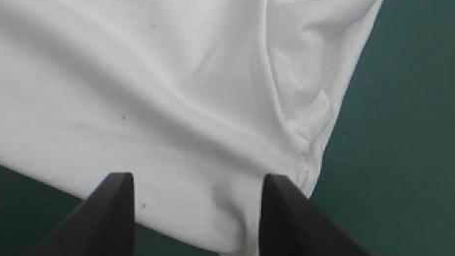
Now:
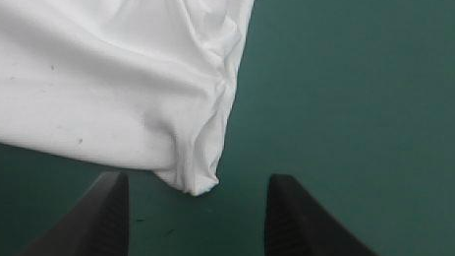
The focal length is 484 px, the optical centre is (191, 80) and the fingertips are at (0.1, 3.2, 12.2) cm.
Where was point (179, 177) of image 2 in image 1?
out of view
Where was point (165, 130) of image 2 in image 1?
[235, 214]
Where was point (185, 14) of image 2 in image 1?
[272, 88]
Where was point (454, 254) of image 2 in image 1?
out of view
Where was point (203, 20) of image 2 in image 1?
[293, 97]
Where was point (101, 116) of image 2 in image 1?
[168, 182]
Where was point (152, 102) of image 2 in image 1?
[224, 177]
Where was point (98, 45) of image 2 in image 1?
[173, 105]
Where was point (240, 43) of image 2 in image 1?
[331, 121]
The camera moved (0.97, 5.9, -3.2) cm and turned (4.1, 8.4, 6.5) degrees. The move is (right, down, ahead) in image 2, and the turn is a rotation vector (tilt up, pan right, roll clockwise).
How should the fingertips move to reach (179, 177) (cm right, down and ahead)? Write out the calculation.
Match in image 1: out of view, so can't triangulate
Depth ≈ 28.4 cm
Right of the camera = (x − centre x) × depth ÷ focal length = (179 − 191) × 28.4 ÷ 484 = -0.7 cm
Down from the camera = (y − centre y) × depth ÷ focal length = (177 − 80) × 28.4 ÷ 484 = 5.7 cm
From the fingertips = (right, down, depth) − fingertips = (-0.7, 5.7, 28.4) − (0.1, 3.2, 12.2) = (-0.8, 2.5, 16.2) cm
Is that point where the fingertips would close? no
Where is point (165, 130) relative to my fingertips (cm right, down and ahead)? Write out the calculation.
Match in image 1: (235, 214)
Lens distortion: small
Without the rotation = (235, 214) rotated by (-4.1, -8.4, -6.5) degrees = (181, 249)
Parallax in y = 249 − 130 = 119 px
Pixels from centre = 249 − 80 = 169 px
Depth = (focal length × move down − pixels from centre × move ahead) ÷ parallax = (484 × 5.9 − 169 × (-3.2)) ÷ 119 = (2855.6 − (-540.8)) ÷ 119 = 3396.4 ÷ 119 = 28.5 cm
Right of the camera = (x − centre x) × depth ÷ focal length = (165 − 191) × 28.5 ÷ 484 = -1.5 cm
Down from the camera = (y − centre y) × depth ÷ focal length = (130 − 80) × 28.5 ÷ 484 = 2.9 cm
From the fingertips = (right, down, depth) − fingertips = (-1.5, 2.9, 28.5) − (0.1, 3.2, 12.2) = (-1.6, -0.3, 16.3) cm
Is that point where the fingertips would close? no
